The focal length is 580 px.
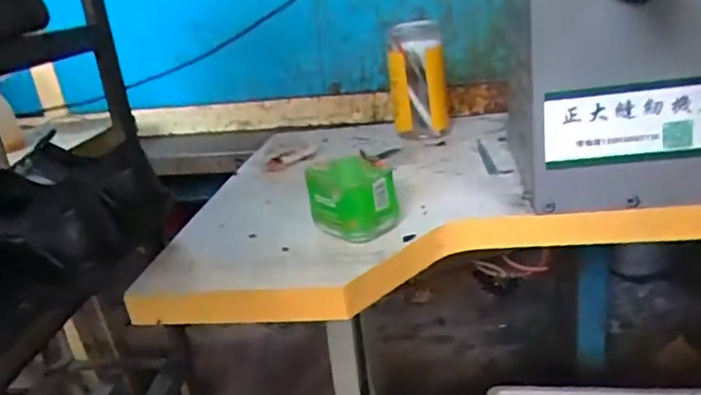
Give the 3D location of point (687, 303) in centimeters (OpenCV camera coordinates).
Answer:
(90.0, 28.3, 154.3)

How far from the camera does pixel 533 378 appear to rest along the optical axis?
163.9cm

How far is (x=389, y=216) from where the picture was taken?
602 mm

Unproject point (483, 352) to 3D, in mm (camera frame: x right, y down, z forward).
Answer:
(396, 462, 1721)

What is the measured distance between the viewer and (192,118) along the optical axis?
1366 mm

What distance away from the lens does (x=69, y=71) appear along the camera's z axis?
4.454 ft

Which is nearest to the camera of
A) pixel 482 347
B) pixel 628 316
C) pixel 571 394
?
pixel 571 394

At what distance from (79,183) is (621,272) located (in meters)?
1.436

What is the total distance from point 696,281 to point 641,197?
1160 millimetres

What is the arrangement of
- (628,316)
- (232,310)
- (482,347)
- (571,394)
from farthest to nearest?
1. (482,347)
2. (628,316)
3. (571,394)
4. (232,310)

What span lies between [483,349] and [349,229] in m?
1.285

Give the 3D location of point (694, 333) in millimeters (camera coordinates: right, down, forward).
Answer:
(912, 361, 1534)

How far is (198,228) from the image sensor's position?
696 millimetres

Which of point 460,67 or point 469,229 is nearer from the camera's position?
point 469,229

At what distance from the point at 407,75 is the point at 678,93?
1.620 feet

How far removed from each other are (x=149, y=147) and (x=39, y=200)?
948 mm

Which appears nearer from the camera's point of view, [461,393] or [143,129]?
[143,129]

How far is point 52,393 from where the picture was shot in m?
0.904

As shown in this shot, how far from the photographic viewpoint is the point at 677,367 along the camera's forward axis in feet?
5.070

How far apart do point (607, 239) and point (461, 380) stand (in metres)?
1.159

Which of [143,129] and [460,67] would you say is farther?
[143,129]

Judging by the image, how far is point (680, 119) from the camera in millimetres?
543

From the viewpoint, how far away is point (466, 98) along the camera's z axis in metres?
1.168
